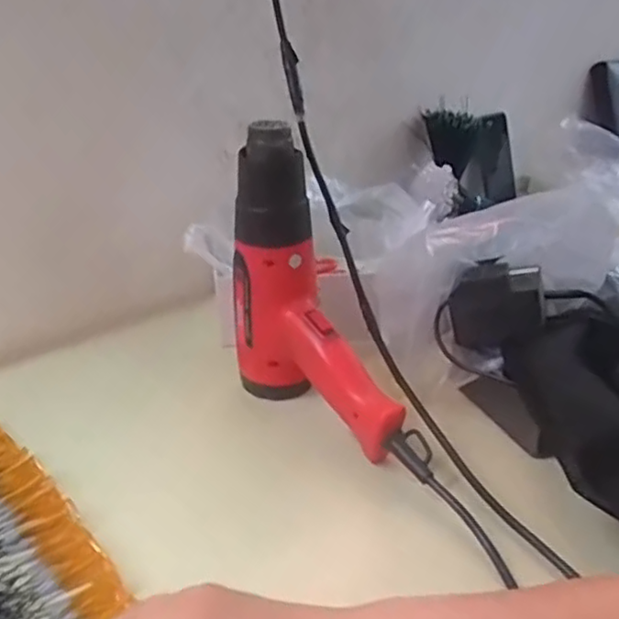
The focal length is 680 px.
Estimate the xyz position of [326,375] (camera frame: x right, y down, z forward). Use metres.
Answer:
(0.014, 0.054, 0.552)

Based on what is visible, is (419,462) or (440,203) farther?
(440,203)

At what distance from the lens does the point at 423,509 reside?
0.49m

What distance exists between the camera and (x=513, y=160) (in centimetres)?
113.5

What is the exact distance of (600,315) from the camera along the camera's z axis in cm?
58.8

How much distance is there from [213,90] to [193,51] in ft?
0.15

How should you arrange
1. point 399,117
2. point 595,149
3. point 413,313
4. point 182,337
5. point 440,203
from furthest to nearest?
point 595,149 → point 399,117 → point 440,203 → point 182,337 → point 413,313

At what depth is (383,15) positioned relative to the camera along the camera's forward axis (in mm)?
867

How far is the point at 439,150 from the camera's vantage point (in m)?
1.01

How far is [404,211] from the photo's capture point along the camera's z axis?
2.691 ft

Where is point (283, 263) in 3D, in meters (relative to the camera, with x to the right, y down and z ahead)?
(-0.021, -0.038, 0.562)

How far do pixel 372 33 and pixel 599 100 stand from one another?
79.3cm

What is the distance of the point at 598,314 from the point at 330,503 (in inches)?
11.21

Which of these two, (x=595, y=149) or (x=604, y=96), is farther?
(x=604, y=96)

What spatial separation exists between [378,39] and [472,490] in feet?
2.03

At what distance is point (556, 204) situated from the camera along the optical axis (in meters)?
0.59

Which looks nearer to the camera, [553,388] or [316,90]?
[553,388]

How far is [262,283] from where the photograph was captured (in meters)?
0.57

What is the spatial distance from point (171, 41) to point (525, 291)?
43.0 centimetres

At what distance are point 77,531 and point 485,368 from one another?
1.144 feet

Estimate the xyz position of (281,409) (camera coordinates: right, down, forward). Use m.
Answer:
(-0.024, 0.087, 0.592)

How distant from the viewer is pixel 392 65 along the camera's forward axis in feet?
3.04

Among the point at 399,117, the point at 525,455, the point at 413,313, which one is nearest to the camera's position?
the point at 525,455
